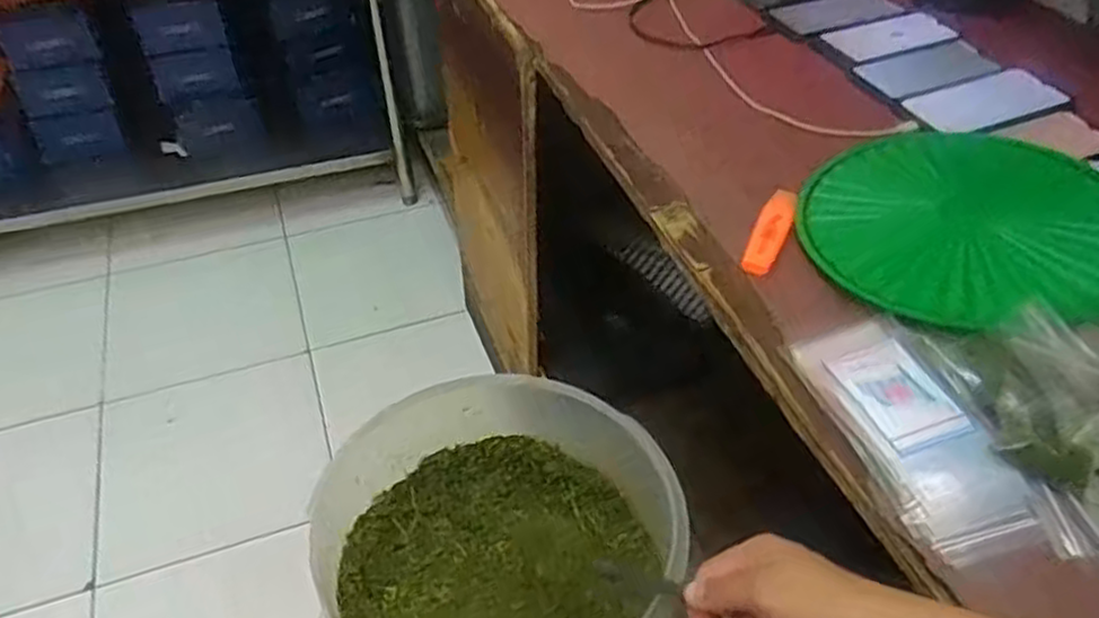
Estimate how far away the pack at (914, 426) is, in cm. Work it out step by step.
Edges: (842, 329), (1003, 549)
Real size: about 17.8 cm
Apparent size = sqrt((1003 - 842)^2 + (549 - 329)^2) = 273 px
Focal length: about 780 px
Distance = focal length * real size / apparent size = 780 * 17.8 / 273 = 50.9 cm
